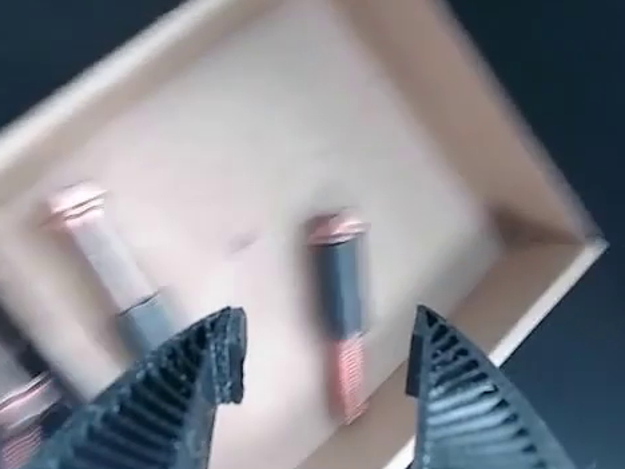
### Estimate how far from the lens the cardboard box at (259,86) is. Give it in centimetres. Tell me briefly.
Roughly 22.8 centimetres from the viewpoint.

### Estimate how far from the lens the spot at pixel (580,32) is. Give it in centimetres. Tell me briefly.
Roughly 29.6 centimetres from the viewpoint.

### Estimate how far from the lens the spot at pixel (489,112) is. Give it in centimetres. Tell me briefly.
Roughly 24.2 centimetres from the viewpoint.

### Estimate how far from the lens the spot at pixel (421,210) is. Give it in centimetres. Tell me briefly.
Roughly 25.1 centimetres from the viewpoint.

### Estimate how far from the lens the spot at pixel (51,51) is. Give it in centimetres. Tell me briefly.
Roughly 21.3 centimetres from the viewpoint.

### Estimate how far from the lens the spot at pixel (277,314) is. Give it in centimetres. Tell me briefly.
Roughly 23.1 centimetres from the viewpoint.

